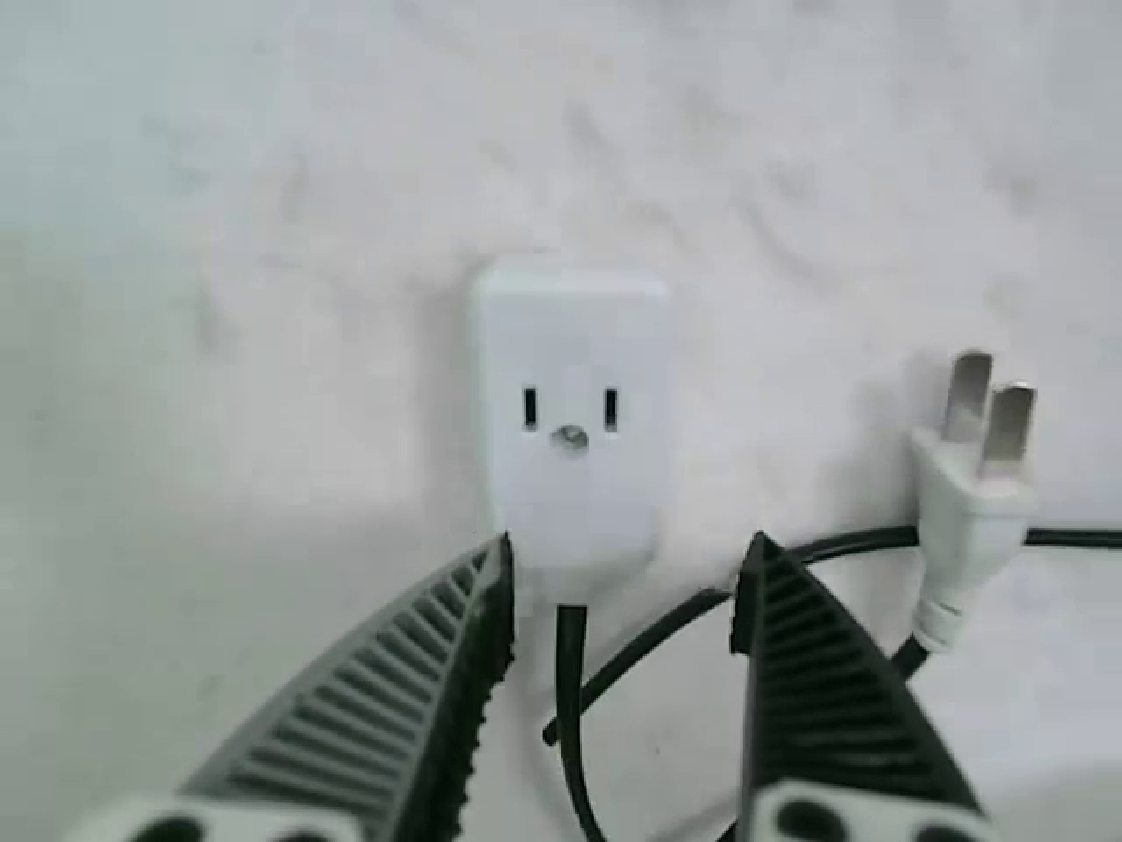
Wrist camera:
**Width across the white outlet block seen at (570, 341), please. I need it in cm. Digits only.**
3.3

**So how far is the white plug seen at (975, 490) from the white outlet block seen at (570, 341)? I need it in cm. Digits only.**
7.5

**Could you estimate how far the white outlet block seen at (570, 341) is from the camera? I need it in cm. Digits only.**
13.3

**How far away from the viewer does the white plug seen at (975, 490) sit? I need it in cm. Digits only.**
13.9

